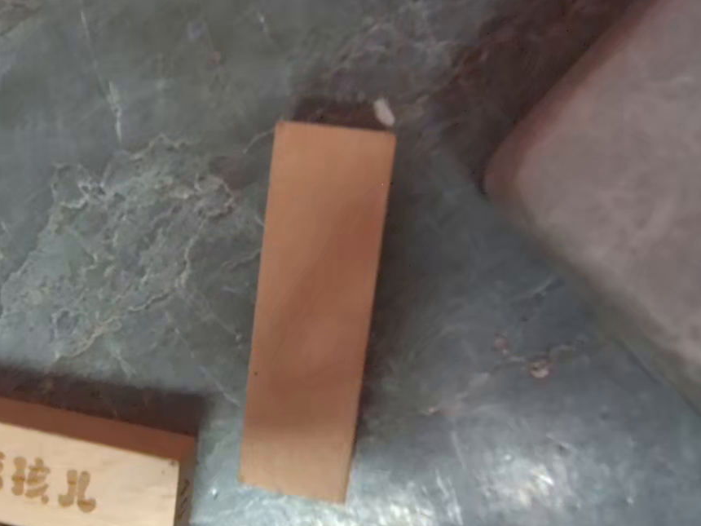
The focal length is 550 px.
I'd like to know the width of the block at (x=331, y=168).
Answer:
0.025 m
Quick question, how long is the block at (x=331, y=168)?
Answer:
0.075 m
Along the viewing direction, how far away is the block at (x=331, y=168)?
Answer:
0.114 m
